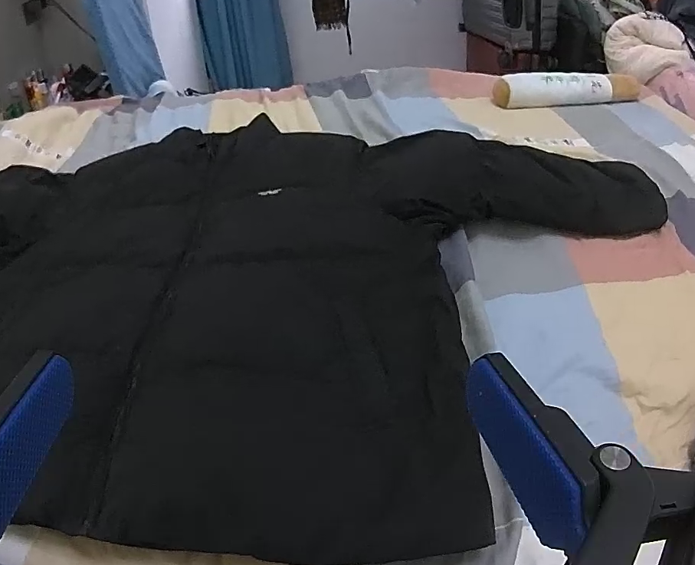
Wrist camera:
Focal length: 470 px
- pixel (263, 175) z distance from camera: 0.65 m
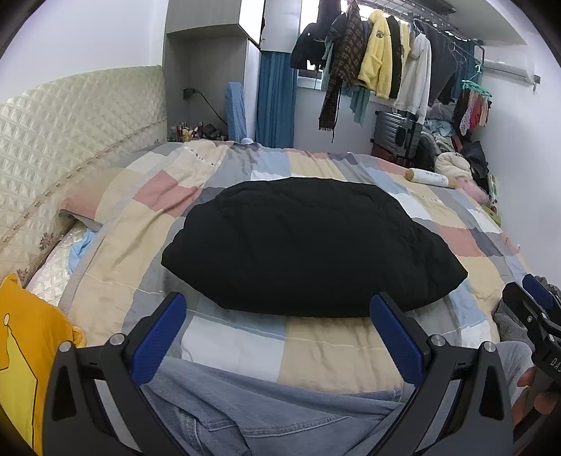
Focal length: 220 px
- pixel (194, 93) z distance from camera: 1.28 m
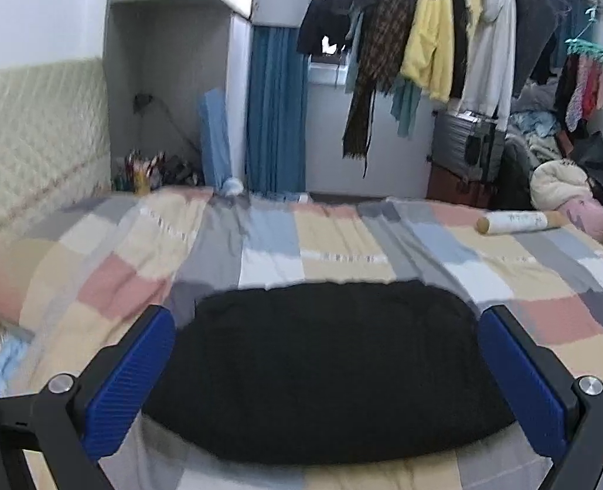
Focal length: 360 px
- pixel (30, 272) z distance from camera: 0.61 m
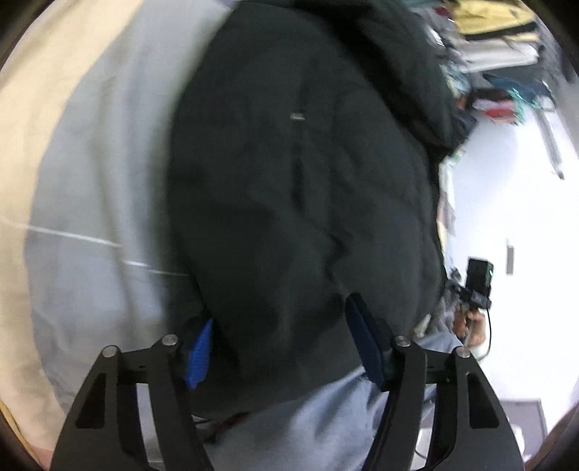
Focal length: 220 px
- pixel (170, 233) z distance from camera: 0.11 m
